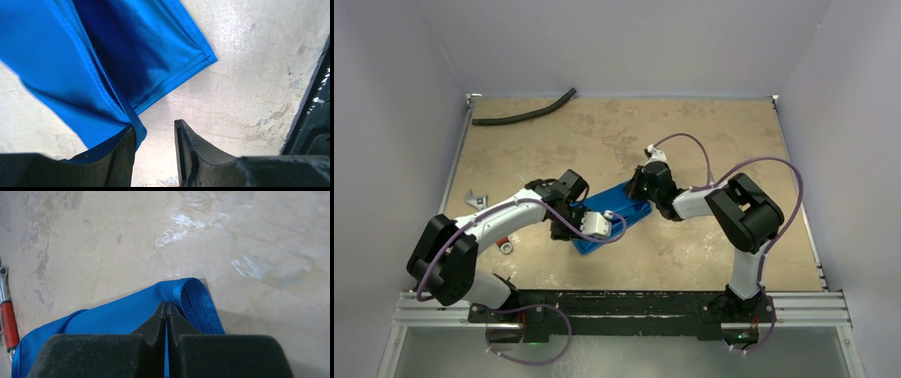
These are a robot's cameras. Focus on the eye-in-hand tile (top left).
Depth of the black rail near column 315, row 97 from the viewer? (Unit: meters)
Somewhere near 0.169 meters.
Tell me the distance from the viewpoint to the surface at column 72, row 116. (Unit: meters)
I'd say 0.180 meters.
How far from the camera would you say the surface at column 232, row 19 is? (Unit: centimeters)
Depth: 13.4 centimeters.
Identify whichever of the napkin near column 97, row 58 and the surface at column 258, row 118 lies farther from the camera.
The surface at column 258, row 118 is further.
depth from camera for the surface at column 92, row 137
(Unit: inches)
Approximately 7.6 inches.
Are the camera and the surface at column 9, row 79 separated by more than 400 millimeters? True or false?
false
